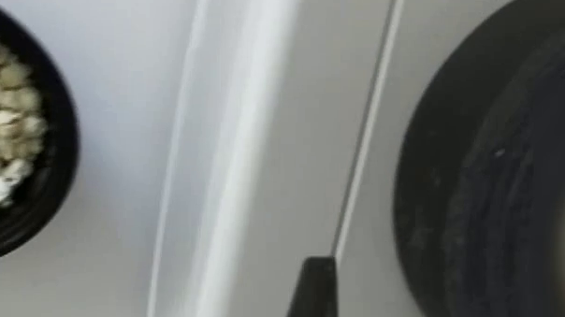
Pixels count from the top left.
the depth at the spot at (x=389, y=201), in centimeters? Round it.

24 centimeters

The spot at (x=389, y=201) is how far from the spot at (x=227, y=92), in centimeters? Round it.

30 centimeters

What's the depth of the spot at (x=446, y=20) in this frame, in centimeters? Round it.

22 centimeters

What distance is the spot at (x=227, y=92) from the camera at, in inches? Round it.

20 inches

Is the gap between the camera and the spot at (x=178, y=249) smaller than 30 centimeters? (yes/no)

no

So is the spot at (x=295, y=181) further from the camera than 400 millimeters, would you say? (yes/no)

no

